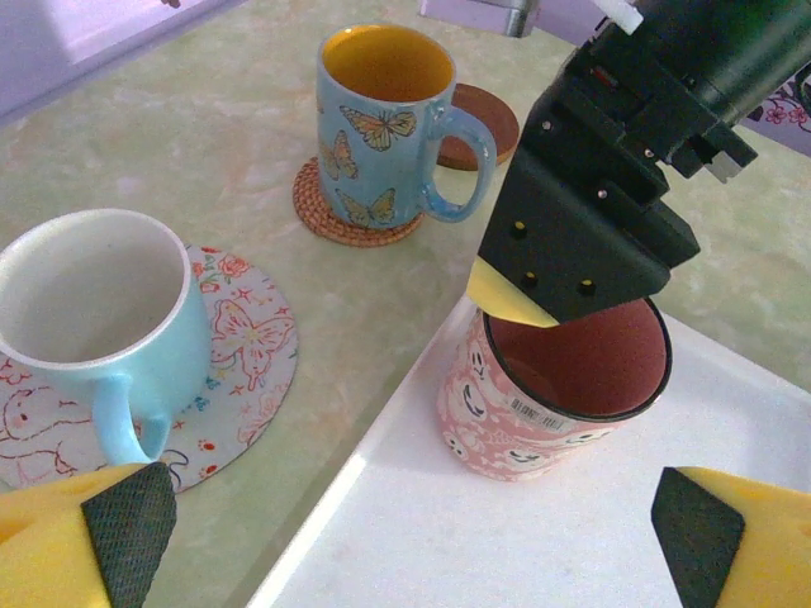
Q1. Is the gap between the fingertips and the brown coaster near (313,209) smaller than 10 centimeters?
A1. No

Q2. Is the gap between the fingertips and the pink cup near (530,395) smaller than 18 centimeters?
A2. Yes

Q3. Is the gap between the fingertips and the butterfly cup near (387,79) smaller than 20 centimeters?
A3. No

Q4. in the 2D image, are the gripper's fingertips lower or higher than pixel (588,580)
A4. Higher

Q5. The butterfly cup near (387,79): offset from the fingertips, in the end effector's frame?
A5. 2.0 centimeters to the left; 4.1 centimeters up; 30.7 centimeters forward

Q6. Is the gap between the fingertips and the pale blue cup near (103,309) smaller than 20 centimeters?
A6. No

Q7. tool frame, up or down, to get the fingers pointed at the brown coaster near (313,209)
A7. Down

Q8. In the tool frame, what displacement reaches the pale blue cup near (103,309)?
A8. 17.4 centimeters to the left; 6.6 centimeters down; 16.9 centimeters forward

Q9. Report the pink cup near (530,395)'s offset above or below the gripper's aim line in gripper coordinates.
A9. 5.7 centimeters down

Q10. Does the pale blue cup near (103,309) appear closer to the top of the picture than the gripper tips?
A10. Yes

